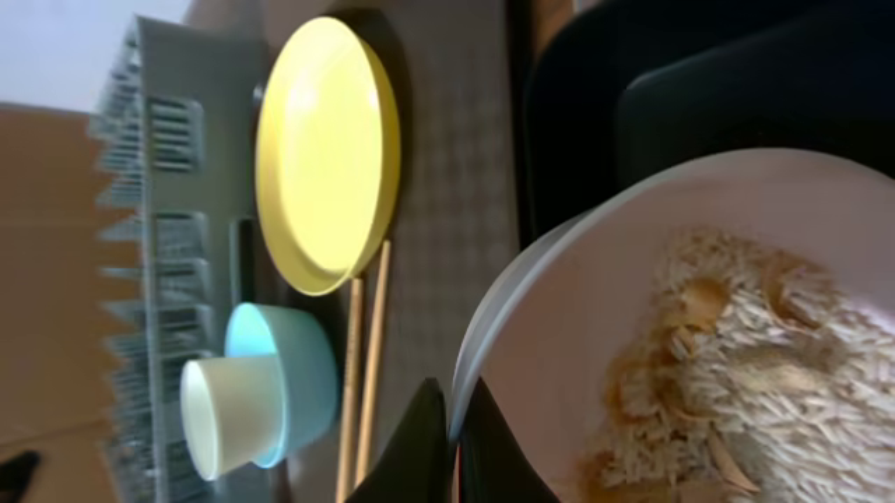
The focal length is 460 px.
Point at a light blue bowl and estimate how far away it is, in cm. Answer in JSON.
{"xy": [269, 330], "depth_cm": 30.8}
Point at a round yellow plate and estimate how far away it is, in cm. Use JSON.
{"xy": [327, 161], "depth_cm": 31.8}
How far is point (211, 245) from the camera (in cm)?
38.7
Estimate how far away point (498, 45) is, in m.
0.205
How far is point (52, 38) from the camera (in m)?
0.649
